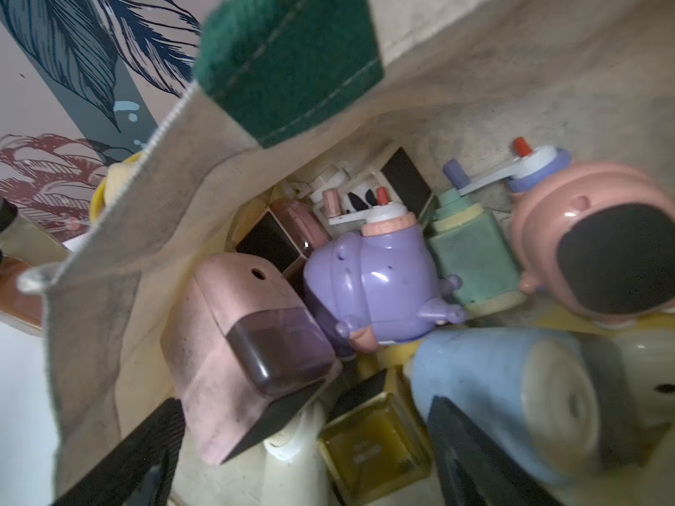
Per the wrist feed, pointing the jaws at the yellow drawer located at <373, 437> needs a move down.
For alignment with the pink pencil sharpener located at <228, 333>, the direction of travel is left.
In the pointing direction, the distance still to close between the jaws and the yellow drawer located at <373, 437> is 3.0 cm.
Taken left-right from the claw, the yellow drawer located at <373, 437> is located 3.4 cm to the right.
